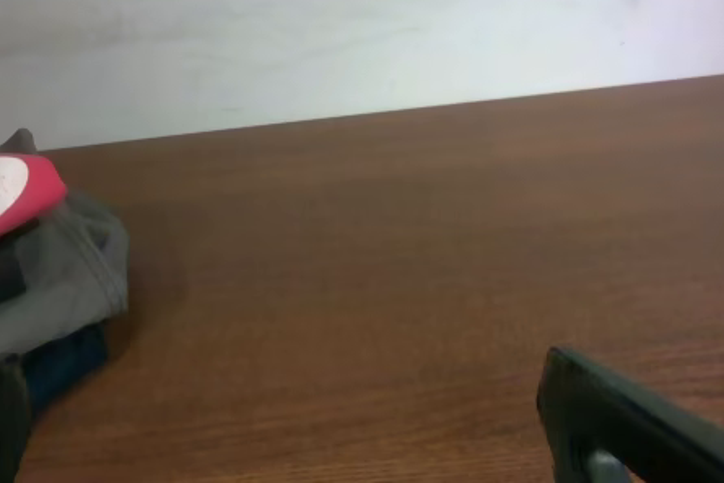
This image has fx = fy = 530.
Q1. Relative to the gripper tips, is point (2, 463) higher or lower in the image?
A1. lower

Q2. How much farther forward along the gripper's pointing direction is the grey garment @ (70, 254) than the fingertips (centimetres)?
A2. 20.4cm

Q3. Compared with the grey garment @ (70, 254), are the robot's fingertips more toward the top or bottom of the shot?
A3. bottom

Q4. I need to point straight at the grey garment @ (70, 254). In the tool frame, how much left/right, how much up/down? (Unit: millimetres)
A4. 134mm left; 106mm down

